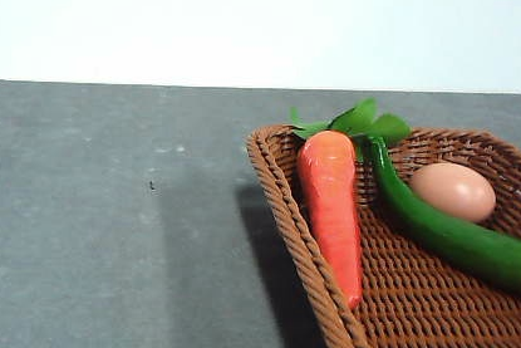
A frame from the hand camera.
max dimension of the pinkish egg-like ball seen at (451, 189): 0.058 meters.
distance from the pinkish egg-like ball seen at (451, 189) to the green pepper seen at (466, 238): 0.053 meters.
